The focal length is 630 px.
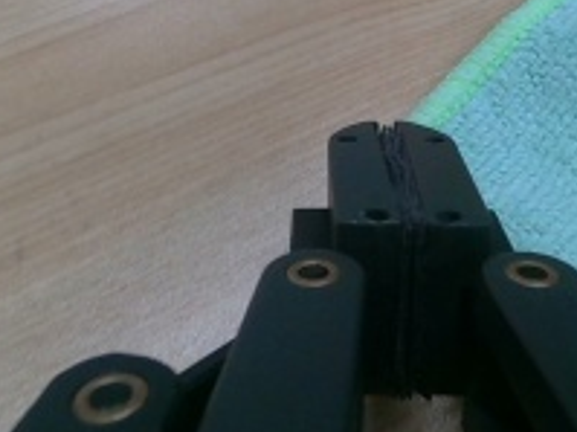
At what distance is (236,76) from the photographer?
0.411 ft

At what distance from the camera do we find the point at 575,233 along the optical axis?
0.109 metres

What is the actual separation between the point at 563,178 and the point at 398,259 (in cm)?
5.5

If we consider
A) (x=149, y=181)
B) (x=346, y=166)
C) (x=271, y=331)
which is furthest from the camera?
(x=149, y=181)

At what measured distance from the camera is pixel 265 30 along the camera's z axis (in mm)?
131

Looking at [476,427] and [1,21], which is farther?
[1,21]

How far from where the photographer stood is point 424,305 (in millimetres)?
81

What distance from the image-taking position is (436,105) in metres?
0.123

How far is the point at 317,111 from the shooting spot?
0.122 m

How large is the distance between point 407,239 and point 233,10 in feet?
0.247

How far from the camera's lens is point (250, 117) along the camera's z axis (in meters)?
0.121

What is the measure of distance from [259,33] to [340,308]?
7.9cm

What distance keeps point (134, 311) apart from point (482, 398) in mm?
56

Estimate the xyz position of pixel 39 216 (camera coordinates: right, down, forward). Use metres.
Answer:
(-0.042, 0.000, 0.111)

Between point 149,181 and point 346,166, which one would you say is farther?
point 149,181

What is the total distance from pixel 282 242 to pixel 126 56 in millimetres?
51

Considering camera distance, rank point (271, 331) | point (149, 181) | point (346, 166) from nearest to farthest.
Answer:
point (271, 331) < point (346, 166) < point (149, 181)

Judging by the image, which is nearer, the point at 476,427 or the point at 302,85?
the point at 476,427

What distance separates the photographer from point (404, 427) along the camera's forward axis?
8.7 cm

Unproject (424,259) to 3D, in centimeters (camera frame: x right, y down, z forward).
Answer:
(1.7, 0.5, 7.9)

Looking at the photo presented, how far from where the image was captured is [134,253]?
108mm

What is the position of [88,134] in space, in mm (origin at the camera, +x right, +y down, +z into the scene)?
(-36, -15, 118)

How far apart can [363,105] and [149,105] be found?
4.1 centimetres
